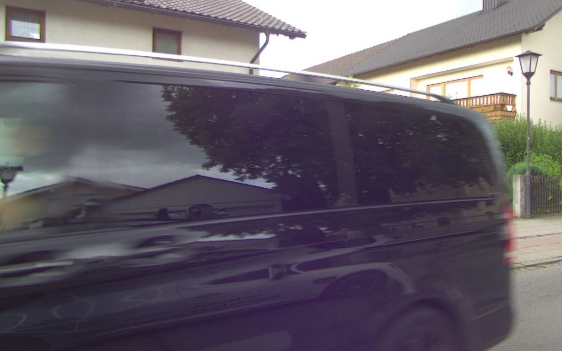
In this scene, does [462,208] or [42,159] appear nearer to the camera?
[42,159]

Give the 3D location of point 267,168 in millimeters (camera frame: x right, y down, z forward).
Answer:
(-66, -33, 2142)

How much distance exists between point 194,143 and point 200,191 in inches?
13.9

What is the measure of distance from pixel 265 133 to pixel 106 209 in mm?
1694

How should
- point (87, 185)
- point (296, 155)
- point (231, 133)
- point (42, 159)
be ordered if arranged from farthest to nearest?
point (231, 133) > point (296, 155) > point (87, 185) > point (42, 159)

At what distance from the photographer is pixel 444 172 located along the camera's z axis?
2.77 m

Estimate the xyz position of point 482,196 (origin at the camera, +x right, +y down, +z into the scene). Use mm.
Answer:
(1186, 119, 2660)

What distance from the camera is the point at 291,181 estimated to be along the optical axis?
2089mm

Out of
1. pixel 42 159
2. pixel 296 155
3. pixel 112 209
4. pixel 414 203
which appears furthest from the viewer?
pixel 112 209

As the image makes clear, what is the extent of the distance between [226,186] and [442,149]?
1.24 metres

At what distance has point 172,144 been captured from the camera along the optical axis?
9.27 ft

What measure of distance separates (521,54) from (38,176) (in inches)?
500

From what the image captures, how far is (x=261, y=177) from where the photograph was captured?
206 cm

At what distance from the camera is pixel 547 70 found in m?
20.4

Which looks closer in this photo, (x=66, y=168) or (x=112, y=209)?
(x=66, y=168)

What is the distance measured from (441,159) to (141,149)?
1.73m

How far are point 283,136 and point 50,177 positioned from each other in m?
0.98

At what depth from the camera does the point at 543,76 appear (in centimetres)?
1997

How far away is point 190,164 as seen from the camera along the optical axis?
254 cm

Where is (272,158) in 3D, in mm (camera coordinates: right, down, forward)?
(-41, -78, 2069)

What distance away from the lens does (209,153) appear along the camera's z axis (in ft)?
7.90

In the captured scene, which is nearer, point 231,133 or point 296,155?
point 296,155

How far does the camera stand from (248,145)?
6.86 ft
